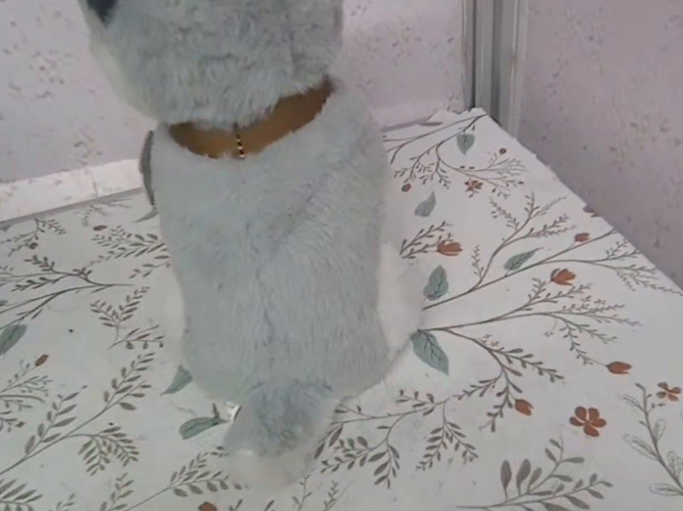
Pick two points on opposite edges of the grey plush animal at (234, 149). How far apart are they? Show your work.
Actual span ≈ 11.0 cm
Edge pixels: (141, 165), (376, 127)
Span in the image = √((376 − 141)² + (165 − 127)²) = 238 px
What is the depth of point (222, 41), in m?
0.257
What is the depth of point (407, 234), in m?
0.445
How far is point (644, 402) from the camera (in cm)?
32.9
